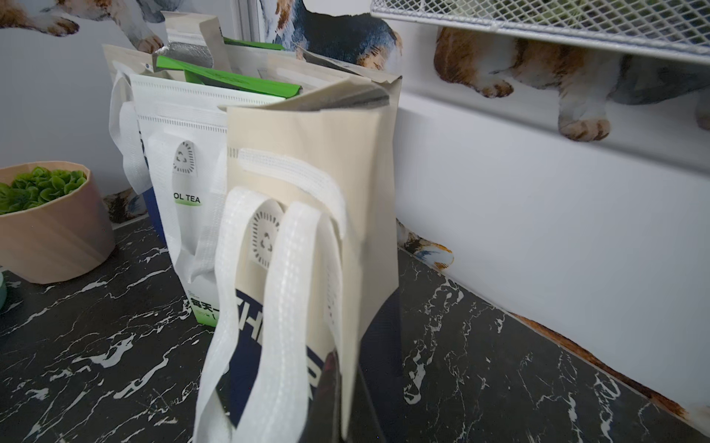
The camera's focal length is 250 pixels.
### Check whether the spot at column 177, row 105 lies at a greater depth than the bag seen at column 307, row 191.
yes

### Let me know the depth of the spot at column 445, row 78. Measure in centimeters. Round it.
35 cm

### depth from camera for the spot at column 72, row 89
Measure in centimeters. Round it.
38 cm

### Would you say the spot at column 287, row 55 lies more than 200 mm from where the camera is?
yes

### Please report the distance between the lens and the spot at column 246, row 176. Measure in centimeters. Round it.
13 cm

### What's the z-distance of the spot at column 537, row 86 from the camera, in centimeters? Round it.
30 cm

